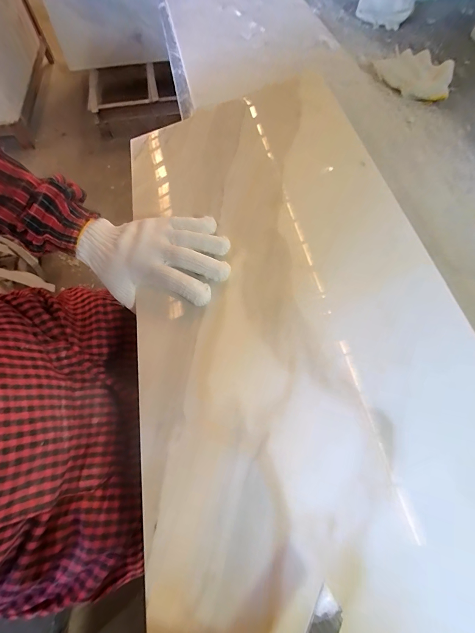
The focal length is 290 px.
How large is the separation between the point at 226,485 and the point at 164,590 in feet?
0.279

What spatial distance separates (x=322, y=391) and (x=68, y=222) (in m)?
0.317

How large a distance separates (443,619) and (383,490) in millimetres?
73

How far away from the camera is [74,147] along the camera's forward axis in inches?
69.74

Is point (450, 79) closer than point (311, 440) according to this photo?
No

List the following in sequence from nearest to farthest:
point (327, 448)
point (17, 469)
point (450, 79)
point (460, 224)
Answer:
point (327, 448), point (17, 469), point (460, 224), point (450, 79)

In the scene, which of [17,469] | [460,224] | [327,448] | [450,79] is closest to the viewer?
[327,448]

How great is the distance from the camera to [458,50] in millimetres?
503

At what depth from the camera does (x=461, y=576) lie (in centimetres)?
18.9

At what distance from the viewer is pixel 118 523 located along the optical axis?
0.970 feet

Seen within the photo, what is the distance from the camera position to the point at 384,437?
221mm

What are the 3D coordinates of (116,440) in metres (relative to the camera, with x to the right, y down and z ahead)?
(-0.143, 0.146, 0.337)

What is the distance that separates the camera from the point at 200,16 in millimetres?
653

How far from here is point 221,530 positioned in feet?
0.716

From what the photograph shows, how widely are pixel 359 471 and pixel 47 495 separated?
277 millimetres

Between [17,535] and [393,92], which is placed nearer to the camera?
[17,535]

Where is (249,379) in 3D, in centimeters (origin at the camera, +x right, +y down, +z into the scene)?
(1.1, 5.8, 26.3)

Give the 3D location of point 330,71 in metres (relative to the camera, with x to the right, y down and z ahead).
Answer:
(0.174, -0.461, 0.538)

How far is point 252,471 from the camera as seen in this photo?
23.3 centimetres

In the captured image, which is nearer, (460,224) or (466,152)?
(460,224)

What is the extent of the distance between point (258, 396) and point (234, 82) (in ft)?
1.828

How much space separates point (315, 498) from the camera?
0.712ft

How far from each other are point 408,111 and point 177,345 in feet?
1.631
